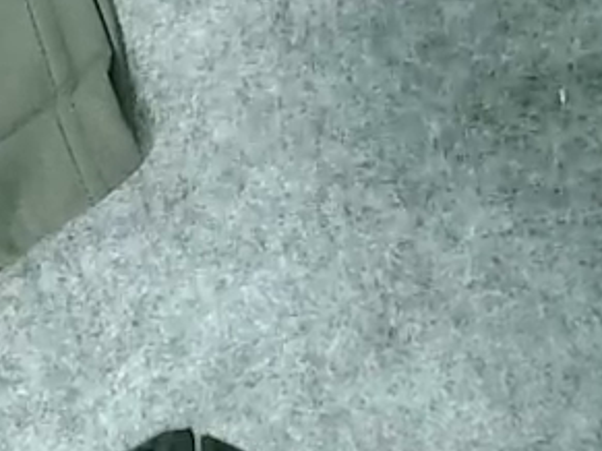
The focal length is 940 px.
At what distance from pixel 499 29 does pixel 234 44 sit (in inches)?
2.31

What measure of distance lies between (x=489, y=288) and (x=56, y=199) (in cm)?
10.3

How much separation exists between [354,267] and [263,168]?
0.032 meters

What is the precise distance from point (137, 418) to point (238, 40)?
0.093 metres

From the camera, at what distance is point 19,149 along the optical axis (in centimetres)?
21.3

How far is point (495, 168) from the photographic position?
0.723ft

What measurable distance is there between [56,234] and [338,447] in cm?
8.5

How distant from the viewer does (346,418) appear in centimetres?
22.8

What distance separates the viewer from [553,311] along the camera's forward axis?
226mm

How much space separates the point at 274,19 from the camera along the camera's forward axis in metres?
0.214

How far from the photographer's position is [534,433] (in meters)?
0.231

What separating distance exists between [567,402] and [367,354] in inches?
1.95

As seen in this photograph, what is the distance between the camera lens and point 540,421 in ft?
0.755

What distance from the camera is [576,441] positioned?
0.758 ft

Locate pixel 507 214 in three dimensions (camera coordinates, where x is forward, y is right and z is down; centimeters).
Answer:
(22.2, 4.8, -0.2)

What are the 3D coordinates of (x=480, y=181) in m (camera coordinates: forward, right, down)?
(0.221, 0.041, -0.010)

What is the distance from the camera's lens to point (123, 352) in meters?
0.224

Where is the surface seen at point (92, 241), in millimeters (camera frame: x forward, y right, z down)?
(220, -49, 4)
